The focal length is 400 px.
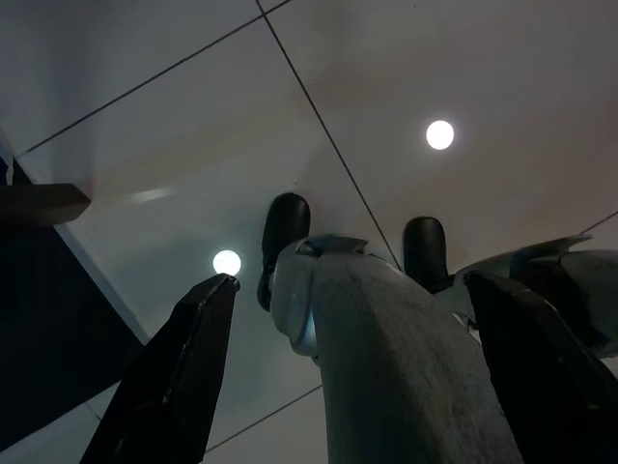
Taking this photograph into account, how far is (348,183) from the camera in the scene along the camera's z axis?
65.4cm

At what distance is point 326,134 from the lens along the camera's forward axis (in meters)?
0.64

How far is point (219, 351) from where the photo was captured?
0.09m

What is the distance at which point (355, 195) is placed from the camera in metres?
0.66

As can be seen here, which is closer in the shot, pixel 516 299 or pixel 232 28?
pixel 516 299

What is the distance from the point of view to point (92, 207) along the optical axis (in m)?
0.61

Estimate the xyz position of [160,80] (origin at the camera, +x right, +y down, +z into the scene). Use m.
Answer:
(-0.230, -0.227, 0.595)

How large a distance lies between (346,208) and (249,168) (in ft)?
0.56

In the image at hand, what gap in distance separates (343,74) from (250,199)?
0.25 metres

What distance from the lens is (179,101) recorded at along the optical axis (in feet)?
1.99

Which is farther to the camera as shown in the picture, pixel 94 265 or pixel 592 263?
pixel 94 265

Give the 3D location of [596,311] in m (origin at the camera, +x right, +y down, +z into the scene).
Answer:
(0.227, 0.065, 0.313)

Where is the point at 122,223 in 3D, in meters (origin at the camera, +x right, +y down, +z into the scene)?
(-0.301, -0.011, 0.622)

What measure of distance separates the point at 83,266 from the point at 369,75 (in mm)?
543

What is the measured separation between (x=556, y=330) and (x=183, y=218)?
0.61 m

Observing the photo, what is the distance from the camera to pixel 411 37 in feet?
2.08

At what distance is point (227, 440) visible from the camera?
0.68 m

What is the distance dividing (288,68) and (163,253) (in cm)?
35.4

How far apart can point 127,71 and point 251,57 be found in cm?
18.7

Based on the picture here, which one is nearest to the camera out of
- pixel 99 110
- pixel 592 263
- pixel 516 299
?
pixel 516 299

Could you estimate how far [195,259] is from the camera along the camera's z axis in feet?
2.06

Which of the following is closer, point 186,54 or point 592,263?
point 592,263

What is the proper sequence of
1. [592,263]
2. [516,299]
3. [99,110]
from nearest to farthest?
[516,299]
[592,263]
[99,110]
